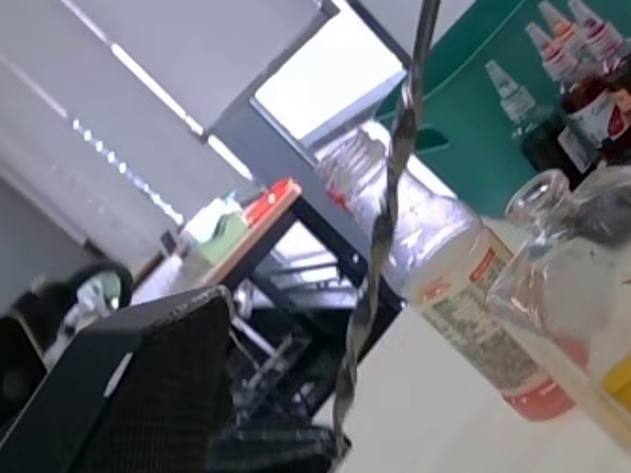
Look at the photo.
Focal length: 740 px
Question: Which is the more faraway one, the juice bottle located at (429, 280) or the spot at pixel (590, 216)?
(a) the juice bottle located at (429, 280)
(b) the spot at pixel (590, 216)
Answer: a

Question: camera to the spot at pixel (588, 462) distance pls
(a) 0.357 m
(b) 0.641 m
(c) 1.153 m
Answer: a

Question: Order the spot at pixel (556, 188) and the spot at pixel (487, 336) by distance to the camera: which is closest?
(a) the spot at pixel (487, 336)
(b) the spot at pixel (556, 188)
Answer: b

